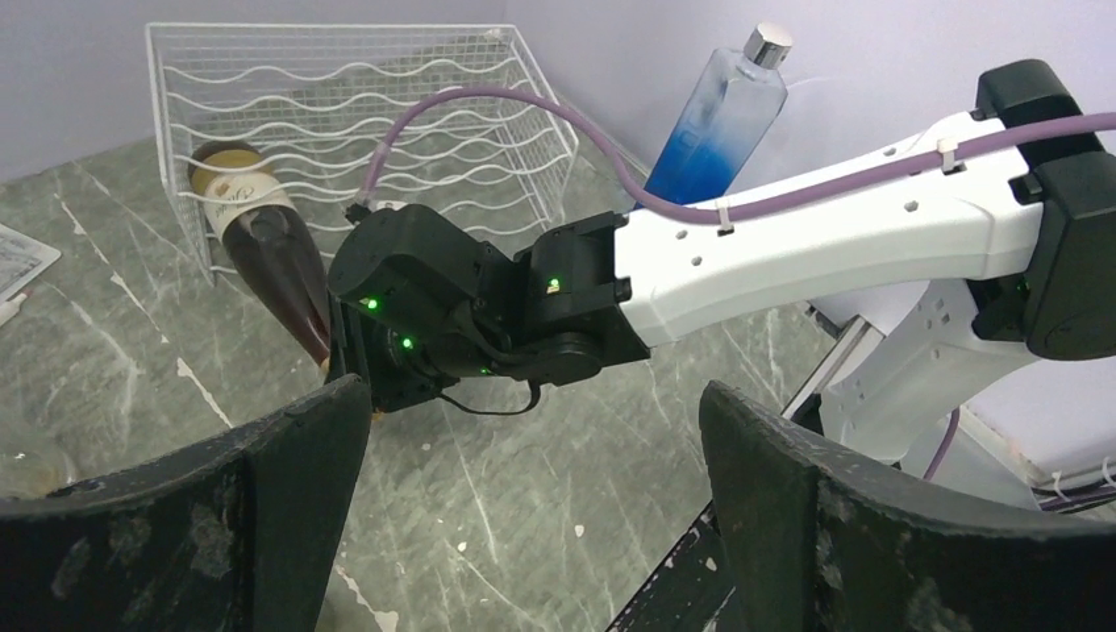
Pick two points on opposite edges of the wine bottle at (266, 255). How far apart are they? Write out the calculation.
True size ≈ 6.8 cm
Edge pixels: (238, 273), (308, 229)
Size in the image = √((308 - 238)² + (273 - 229)²) = 83 px
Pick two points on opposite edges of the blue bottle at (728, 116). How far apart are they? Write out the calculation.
True size ≈ 7.5 cm
Edge pixels: (691, 97), (763, 135)
Size in the image = √((763 - 691)² + (135 - 97)²) = 81 px
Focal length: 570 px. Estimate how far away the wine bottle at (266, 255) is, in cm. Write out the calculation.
Distance from the camera = focal length × true size / size in the image = 570 × 6.8 / 83 = 46.7 cm
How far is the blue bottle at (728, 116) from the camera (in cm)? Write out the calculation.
Distance from the camera = focal length × true size / size in the image = 570 × 7.5 / 81 = 52.8 cm
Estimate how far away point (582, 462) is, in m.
0.554
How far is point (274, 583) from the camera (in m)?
0.098
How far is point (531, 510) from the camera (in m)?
0.517
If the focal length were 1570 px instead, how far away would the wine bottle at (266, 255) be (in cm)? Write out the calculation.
Distance from the camera = focal length × true size / size in the image = 1570 × 6.8 / 83 = 128.6 cm
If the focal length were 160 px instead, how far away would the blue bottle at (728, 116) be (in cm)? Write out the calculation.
Distance from the camera = focal length × true size / size in the image = 160 × 7.5 / 81 = 14.8 cm
